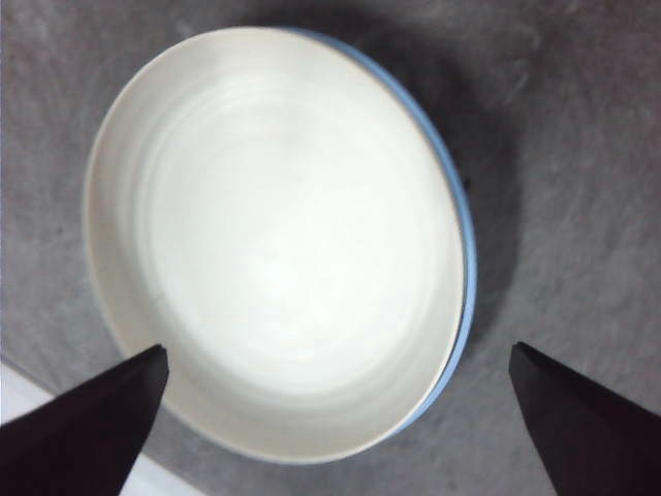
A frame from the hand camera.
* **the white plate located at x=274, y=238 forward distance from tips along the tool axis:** 13.0 centimetres
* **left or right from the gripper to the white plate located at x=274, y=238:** left
